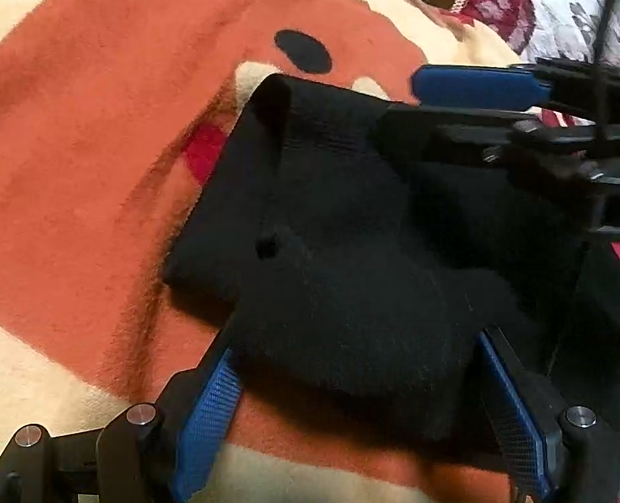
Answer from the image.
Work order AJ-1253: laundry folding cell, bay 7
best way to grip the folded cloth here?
Pinch a folded edge gently
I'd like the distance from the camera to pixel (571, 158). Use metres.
0.090
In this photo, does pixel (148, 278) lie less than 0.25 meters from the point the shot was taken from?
yep
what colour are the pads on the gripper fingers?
The finger pads are blue.
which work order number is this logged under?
It's logged under work order AJ-1253.
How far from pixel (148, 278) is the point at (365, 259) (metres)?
0.067
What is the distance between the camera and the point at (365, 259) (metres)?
0.125
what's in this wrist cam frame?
Gripper fingers are around a dark folded piece of fabric lying on a fuzzy patterned blanket, with another gripper reaching in from the right.
